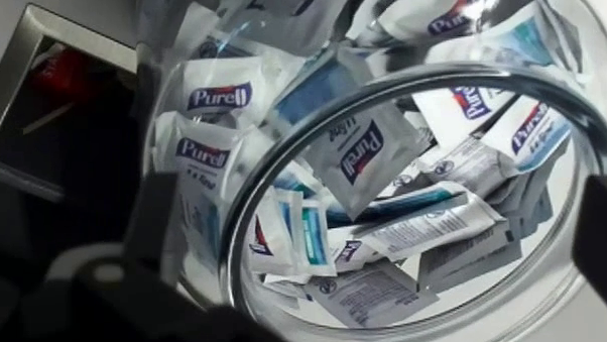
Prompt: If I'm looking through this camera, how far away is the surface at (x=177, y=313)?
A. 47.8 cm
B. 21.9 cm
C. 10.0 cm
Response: C

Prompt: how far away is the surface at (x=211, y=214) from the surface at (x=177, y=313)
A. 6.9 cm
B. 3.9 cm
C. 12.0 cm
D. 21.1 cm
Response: D

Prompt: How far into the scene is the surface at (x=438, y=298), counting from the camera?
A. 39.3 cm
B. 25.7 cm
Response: A

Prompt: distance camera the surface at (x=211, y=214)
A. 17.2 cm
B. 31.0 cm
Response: B

